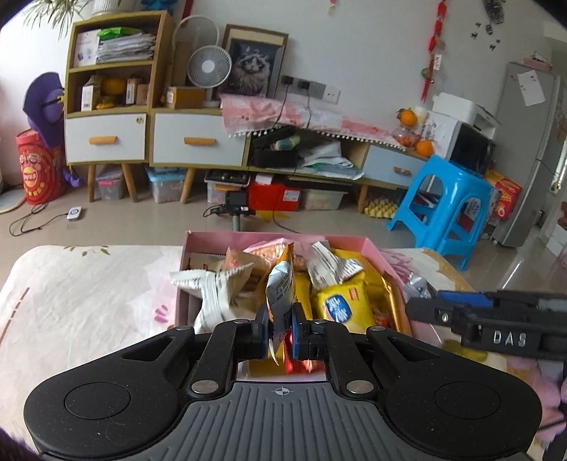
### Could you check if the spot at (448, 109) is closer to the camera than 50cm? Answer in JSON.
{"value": false}

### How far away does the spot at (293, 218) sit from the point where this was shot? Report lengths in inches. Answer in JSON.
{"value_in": 45.7}

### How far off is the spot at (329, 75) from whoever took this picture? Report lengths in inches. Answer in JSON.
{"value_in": 43.8}

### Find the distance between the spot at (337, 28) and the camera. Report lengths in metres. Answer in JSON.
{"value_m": 0.957}

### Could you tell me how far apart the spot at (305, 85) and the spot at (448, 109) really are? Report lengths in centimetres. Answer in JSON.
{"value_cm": 82.6}

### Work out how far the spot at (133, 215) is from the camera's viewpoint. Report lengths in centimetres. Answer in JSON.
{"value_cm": 93.3}

